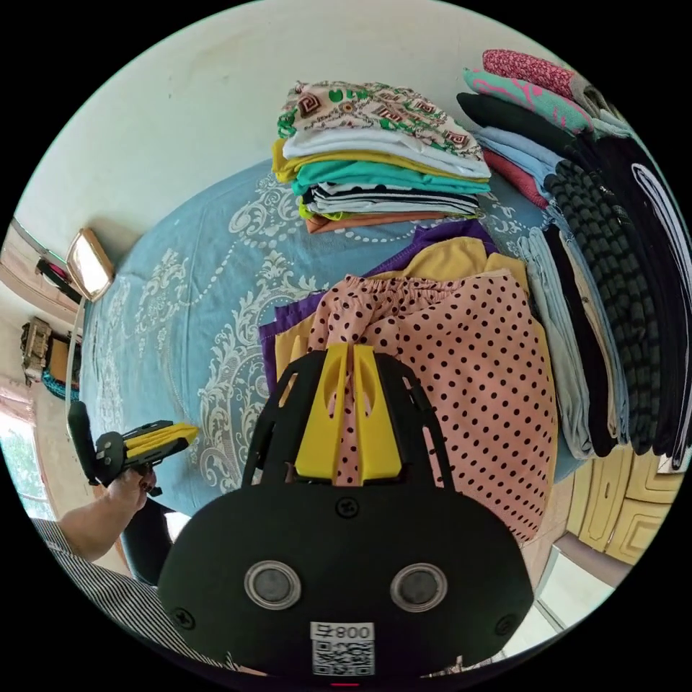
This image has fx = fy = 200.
**Question:** From this vantage point, how far off is the point at (x=408, y=241)? Roughly is fine.
**Answer:** It's about 342 millimeters away.

**Question:** How far off is the point at (x=512, y=461) from whoever took this picture? Roughly is fine.
**Answer:** It's 180 millimeters away.

**Question:** From where this photo was taken, how far away is the point at (x=502, y=449)? Roughly is fine.
**Answer:** 190 millimeters.

**Question:** What's the as-the-crow-flies distance from the point at (x=358, y=232) to the point at (x=512, y=461)? Roughly is fine.
**Answer:** ~459 millimeters

**Question:** Need depth of the point at (x=419, y=181) from the camera. Roughly is fine.
**Answer:** Estimated at 252 millimeters.

**Question:** How do the point at (x=471, y=334) and the point at (x=358, y=232) compare, which is closer to the camera?
**Answer:** The closer one is the point at (x=471, y=334).

**Question:** In this picture, how far from the camera is the point at (x=318, y=328)? Roughly is fine.
**Answer:** Estimated at 283 millimeters.

